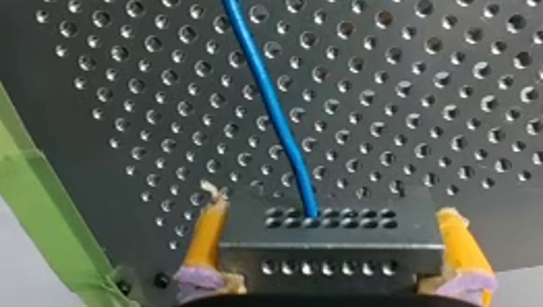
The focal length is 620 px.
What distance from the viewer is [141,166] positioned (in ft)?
1.242

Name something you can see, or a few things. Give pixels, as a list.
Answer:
- connector (328, 247)

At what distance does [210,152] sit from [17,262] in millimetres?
176

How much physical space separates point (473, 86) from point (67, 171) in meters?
0.244

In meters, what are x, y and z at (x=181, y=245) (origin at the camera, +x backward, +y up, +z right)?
(-0.408, -0.059, -0.057)

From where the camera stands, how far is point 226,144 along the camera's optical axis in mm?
360

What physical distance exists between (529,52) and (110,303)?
1.054 feet

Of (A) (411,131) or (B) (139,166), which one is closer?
(A) (411,131)

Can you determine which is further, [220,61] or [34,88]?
[34,88]

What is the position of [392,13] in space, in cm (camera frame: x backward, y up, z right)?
(-30.1, 6.9, 5.9)

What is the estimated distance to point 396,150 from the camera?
342mm

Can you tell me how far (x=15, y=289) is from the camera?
46.5cm

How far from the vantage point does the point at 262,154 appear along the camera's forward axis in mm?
360

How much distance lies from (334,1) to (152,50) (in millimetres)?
101

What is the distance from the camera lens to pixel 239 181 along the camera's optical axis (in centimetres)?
37.3

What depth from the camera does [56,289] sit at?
1.501 ft

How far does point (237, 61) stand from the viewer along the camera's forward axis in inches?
13.13

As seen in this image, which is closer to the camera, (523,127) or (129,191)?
(523,127)
